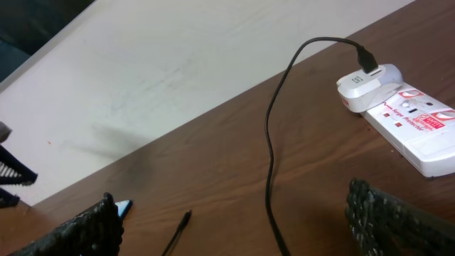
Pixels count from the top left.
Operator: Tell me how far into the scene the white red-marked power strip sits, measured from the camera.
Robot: approx. 24.5 centimetres
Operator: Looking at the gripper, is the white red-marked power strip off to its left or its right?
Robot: right
